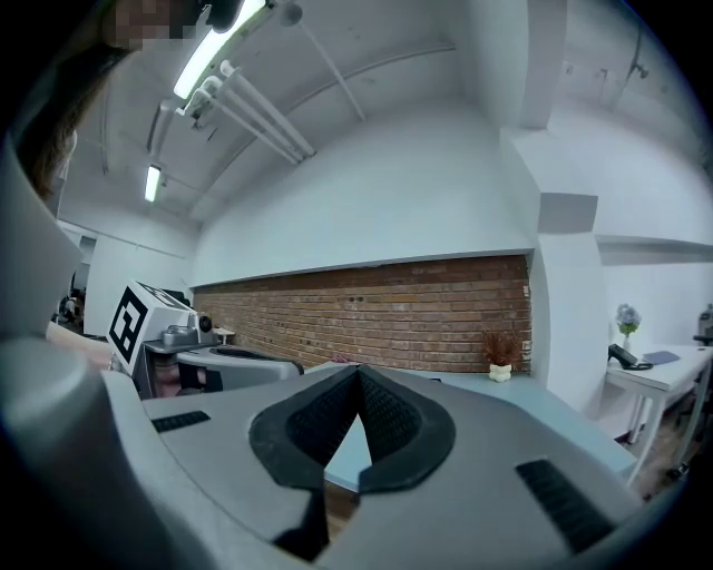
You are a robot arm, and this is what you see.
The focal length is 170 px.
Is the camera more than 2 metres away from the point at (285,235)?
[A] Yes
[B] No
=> [B]
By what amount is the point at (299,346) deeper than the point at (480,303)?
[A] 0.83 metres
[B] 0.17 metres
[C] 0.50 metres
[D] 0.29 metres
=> [C]
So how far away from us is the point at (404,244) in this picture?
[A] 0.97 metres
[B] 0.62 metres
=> [A]
